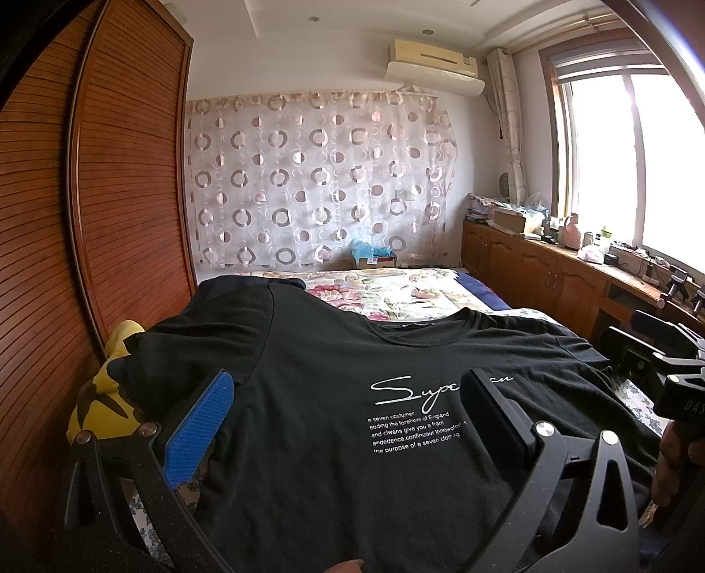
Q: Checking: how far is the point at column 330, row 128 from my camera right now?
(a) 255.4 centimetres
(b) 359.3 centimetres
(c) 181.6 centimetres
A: c
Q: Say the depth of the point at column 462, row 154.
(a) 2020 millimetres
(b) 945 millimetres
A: a
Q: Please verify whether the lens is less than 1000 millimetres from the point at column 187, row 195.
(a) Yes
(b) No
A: b
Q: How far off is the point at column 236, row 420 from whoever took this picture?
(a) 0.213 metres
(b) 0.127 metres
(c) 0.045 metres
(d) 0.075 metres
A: a
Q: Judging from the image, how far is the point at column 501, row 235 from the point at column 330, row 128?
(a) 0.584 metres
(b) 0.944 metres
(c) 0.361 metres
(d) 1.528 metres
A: d
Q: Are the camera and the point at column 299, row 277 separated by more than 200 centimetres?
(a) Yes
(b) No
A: b
